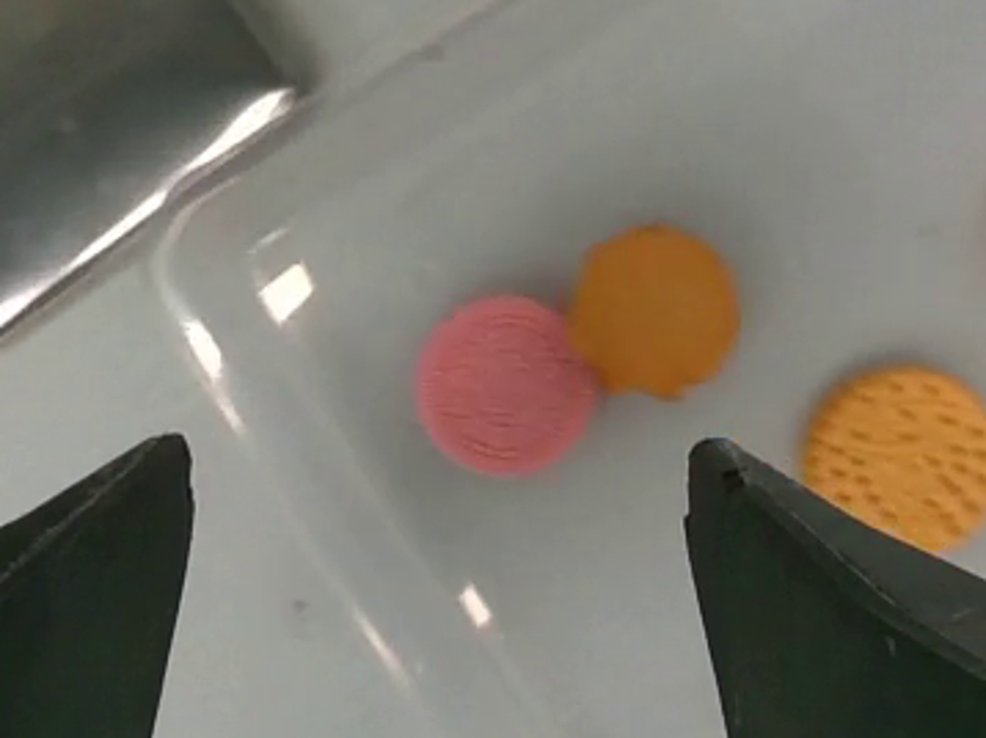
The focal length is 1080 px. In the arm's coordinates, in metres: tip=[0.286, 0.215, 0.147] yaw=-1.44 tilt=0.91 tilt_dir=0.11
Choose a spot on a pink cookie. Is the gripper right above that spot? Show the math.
Pink cookie: pixel (502, 386)
Where the gripper would land: (431, 418)
Offset right in the picture ≈ 0.017 m
Offset up in the picture ≈ 0.008 m
Picture right, in the arm's axes = (cos(yaw), sin(yaw)) = (cos(-1.44), sin(-1.44)) = (0.130, -0.991)
Picture up, in the arm's axes = (-sin(yaw), cos(yaw)) = (0.991, 0.130)
Move = offset right × picture right + offset up × picture up = 0.017 × (0.130, -0.991) + 0.008 × (0.991, 0.130) = (0.010, -0.016) m
New position = tip + move = (0.286, 0.215) + (0.010, -0.016) = (0.296, 0.199) m
Length of the move = √(0.010² + (-0.016)²) = 0.019 m
Lined up (within 0.02 m)? 0.019 < 0.02, so yes
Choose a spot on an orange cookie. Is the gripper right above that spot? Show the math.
Orange cookie: pixel (907, 452)
Where the gripper would land: (431, 418)
Offset right in the picture ≈ 0.116 m
Offset up in the picture ≈ -0.009 m
Picture right, in the arm's axes = (cos(yaw), sin(yaw)) = (cos(-1.44), sin(-1.44)) = (0.130, -0.991)
Picture up, in the arm's axes = (-sin(yaw), cos(yaw)) = (0.991, 0.130)
Move = offset right × picture right + offset up × picture up = 0.116 × (0.130, -0.991) + (-0.009) × (0.991, 0.130) = (0.006, -0.116) m
New position = tip + move = (0.286, 0.215) + (0.006, -0.116) = (0.292, 0.099) m
Length of the move = √(0.006² + (-0.116)²) = 0.116 m
Lined up (within 0.02 m)? 0.116 ≥ 0.02, so no
